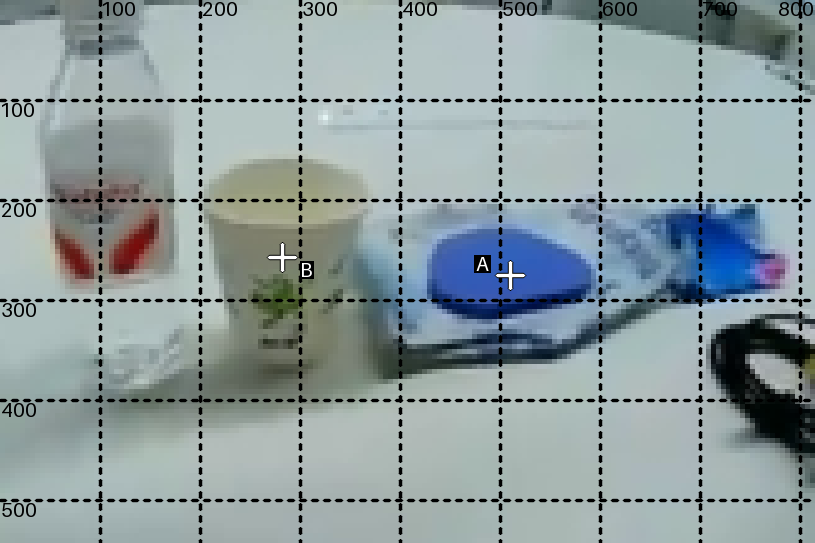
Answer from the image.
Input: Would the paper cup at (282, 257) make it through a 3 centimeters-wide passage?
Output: No.
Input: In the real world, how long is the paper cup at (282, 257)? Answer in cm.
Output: Around 9.6 centimeters.
